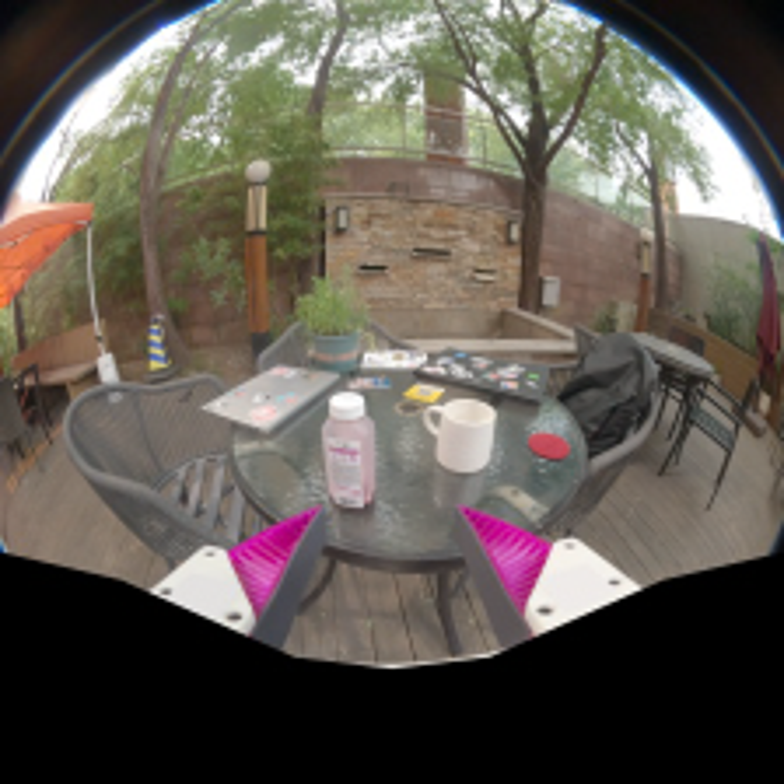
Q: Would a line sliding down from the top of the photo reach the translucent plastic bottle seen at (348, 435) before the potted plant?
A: no
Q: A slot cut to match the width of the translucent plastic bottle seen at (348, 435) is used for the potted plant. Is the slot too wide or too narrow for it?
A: too narrow
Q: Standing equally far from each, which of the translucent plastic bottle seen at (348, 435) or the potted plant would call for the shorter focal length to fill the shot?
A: the potted plant
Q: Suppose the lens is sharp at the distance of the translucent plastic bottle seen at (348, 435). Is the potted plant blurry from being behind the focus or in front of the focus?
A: behind the focus
